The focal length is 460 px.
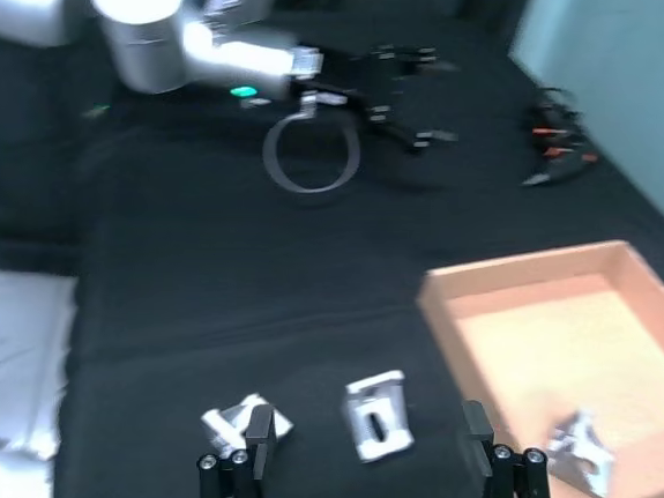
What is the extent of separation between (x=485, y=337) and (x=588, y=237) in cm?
19.0

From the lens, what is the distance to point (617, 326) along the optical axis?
39.8 centimetres

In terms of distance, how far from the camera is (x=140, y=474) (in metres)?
0.274

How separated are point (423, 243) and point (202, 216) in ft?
0.684

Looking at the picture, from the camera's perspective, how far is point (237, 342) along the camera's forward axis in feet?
1.120

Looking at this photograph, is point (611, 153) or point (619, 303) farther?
point (611, 153)

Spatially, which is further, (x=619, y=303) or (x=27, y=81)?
(x=27, y=81)

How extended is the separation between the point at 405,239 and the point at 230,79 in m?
0.211

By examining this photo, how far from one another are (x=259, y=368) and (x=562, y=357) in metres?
0.247

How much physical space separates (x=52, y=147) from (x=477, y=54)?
2.948 ft

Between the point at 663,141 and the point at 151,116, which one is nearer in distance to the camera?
the point at 151,116

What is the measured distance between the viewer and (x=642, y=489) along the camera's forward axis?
308 mm

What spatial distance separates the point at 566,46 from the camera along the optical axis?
0.977m

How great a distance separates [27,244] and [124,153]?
1.038 m

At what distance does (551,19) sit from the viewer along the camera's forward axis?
1.006 m

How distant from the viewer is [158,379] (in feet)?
1.034

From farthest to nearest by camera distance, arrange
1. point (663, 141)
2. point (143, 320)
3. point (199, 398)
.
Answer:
point (663, 141)
point (143, 320)
point (199, 398)

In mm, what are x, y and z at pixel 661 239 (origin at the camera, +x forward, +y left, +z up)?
(479, -350, 10)

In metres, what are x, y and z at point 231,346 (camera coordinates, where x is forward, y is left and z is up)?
(0.339, 0.075, -0.073)

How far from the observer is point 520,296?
1.334 ft

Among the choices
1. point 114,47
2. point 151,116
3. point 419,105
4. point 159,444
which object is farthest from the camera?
point 419,105

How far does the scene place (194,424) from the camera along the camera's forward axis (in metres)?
0.298

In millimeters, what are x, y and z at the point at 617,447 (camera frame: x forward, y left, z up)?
(326, -208, -145)
